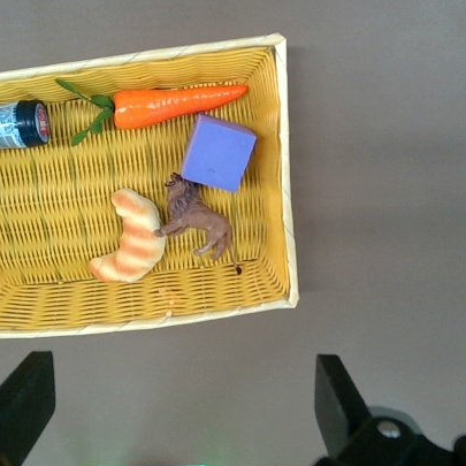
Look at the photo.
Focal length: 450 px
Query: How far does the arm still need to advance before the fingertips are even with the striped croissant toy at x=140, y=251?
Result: I'd say 13.4 in.
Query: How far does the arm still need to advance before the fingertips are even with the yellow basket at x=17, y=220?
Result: I'd say 14.3 in.
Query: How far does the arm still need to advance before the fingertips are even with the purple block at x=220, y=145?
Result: I'd say 11.5 in.
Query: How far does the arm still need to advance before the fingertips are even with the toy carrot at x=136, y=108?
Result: I'd say 12.1 in.
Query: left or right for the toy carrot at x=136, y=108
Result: That's left.
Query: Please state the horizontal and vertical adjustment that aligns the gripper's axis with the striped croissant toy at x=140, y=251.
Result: It's 2.9 in left and 1.4 in down.
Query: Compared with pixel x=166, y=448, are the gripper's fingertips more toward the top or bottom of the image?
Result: The gripper's fingertips are nearer the top of the image than pixel x=166, y=448.
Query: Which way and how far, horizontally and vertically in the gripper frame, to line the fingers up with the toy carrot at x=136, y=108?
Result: Shift 2.8 in left and 4.7 in up.
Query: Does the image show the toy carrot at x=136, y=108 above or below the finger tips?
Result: In the image, the toy carrot at x=136, y=108 is above the finger tips.
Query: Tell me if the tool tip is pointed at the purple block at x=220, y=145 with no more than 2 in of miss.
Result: no
